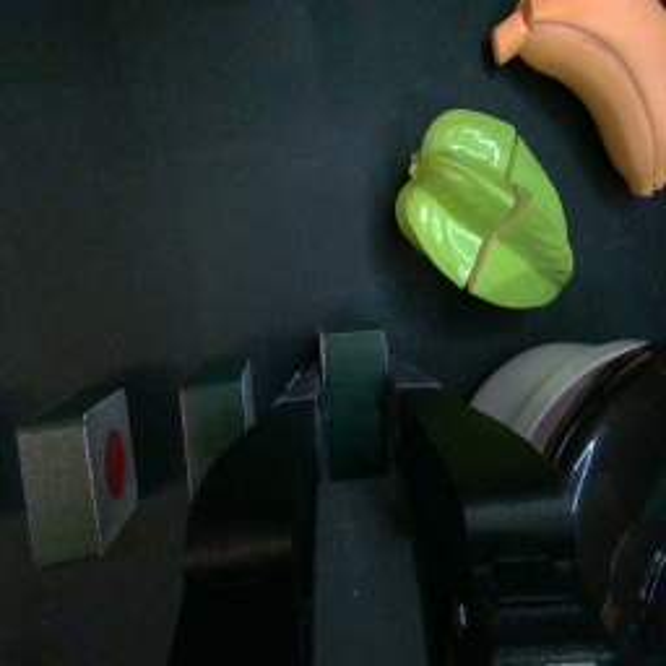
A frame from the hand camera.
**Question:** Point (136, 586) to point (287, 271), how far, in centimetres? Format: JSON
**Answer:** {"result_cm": 12.2}

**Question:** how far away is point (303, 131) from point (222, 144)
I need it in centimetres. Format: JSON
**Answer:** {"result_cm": 3.5}

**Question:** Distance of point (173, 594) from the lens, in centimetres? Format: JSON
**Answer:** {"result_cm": 17.6}

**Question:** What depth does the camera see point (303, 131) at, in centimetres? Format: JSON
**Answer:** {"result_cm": 17.9}

